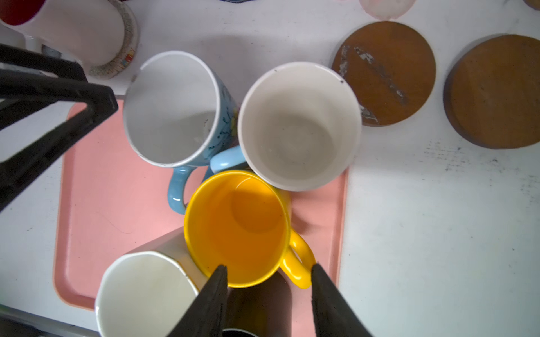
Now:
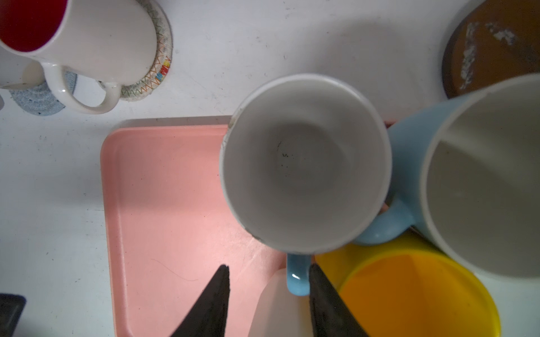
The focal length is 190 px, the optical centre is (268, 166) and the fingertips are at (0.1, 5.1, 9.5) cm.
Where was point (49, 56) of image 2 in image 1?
[30, 31]
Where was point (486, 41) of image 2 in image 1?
[354, 59]
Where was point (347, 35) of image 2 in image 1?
[265, 46]
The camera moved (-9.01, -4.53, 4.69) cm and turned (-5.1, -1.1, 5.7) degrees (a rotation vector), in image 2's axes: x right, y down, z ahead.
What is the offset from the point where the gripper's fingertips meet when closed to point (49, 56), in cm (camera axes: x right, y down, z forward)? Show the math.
In image 1: (30, 31)
Lens distortion: small
Without the rotation = (30, 31) rotated by (5.1, 1.1, -5.7) degrees = (11, 34)
Shift in x = 11 - 49 = -38 px
Pixels from centre = 11 - 268 = -257 px
Depth = (focal length · move right - pixels from centre · move ahead) / shift = (190 · (-9.01) - (-257) · 4.69) / (-38) = (-1711.9 - (-1205.33)) / (-38) = -506.57 / (-38) = 13.3 cm
Right of the camera ≈ -15.4 cm
Down from the camera ≈ -7.3 cm
Offset = (right, down, depth) - fingertips = (-15.4, -7.3, 13.3) - (0.1, 5.1, 9.5) = (-15.5, -12.4, 3.8) cm
Would the fingertips close on that exact spot? no
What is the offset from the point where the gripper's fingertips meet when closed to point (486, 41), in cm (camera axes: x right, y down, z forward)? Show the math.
In image 1: (354, 59)
Lens distortion: small
Without the rotation = (354, 59) rotated by (5.1, 1.1, -5.7) degrees = (351, 25)
Shift in x = 351 - 486 = -135 px
Pixels from centre = 351 - 268 = 83 px
Depth = (focal length · move right - pixels from centre · move ahead) / shift = (190 · (-9.01) - 83 · 4.69) / (-135) = (-1711.9 - 389.27) / (-135) = -2101.17 / (-135) = 15.6 cm
Right of the camera ≈ 18.0 cm
Down from the camera ≈ -9.6 cm
Offset = (right, down, depth) - fingertips = (18.0, -9.6, 15.6) - (0.1, 5.1, 9.5) = (17.9, -14.7, 6.1) cm
Would the fingertips close on that exact spot? no
